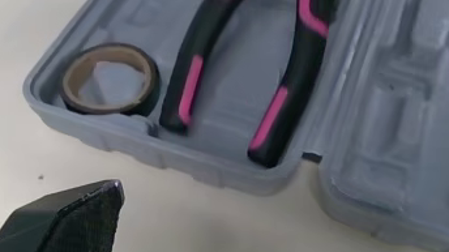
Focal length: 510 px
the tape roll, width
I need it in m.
~0.041 meters
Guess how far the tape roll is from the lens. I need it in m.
~0.228 meters
